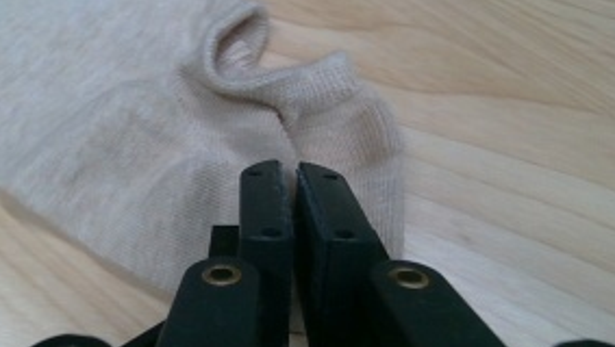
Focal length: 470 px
how far away is pixel (600, 311) from the camera in this shot
[A] 0.490 metres [B] 0.116 metres [C] 0.056 metres [D] 0.238 metres
B
Pixel (470, 87) or pixel (64, 291), farther from camera?
[A] pixel (470, 87) [B] pixel (64, 291)
A
What is the depth value of pixel (605, 165)?
[A] 0.245 metres [B] 0.073 metres [C] 0.133 metres [D] 0.040 metres
C
Please tell me whether pixel (609, 196) or pixel (187, 165) is farther from the camera.
[A] pixel (609, 196) [B] pixel (187, 165)
A
the depth at pixel (81, 196)?
[A] 0.096 metres [B] 0.061 metres
A
